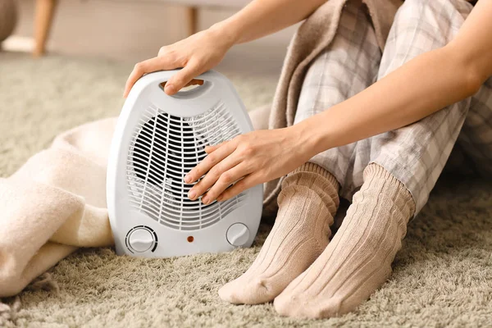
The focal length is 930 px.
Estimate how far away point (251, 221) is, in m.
1.340
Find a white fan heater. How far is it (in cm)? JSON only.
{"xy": [164, 169], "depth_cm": 131.8}
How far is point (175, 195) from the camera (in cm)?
130.0
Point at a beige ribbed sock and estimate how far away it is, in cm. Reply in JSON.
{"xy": [354, 251], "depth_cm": 120.4}
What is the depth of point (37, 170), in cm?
142.1
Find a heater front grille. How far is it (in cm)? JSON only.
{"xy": [172, 162], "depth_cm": 131.0}
